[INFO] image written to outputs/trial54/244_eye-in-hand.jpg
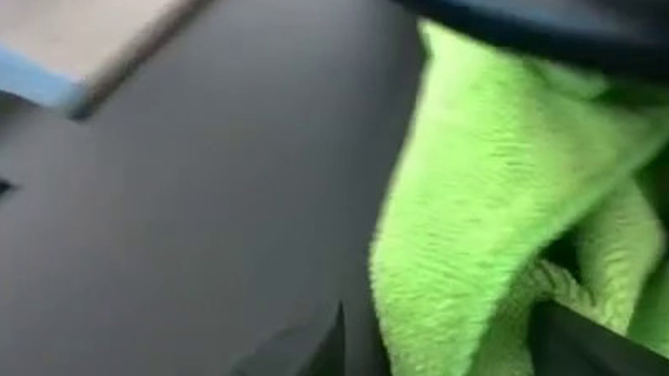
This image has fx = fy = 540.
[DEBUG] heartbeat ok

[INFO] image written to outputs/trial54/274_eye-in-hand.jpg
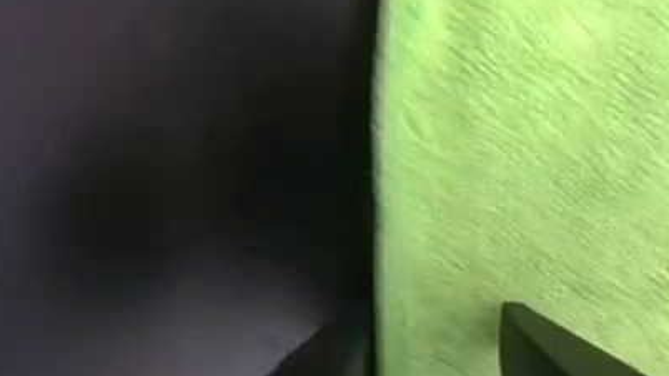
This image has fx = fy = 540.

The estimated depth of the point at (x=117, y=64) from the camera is 9.7 cm.
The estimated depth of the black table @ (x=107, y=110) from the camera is 9.9 cm.
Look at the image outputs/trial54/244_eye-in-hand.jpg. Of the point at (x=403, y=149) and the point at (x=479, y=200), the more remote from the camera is the point at (x=403, y=149).
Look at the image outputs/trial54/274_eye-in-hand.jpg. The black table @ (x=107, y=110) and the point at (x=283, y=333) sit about 5.2 cm from each other.
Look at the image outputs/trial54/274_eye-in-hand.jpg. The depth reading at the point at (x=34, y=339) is 10.8 cm.
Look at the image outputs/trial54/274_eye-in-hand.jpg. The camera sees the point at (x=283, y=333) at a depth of 10.9 cm.
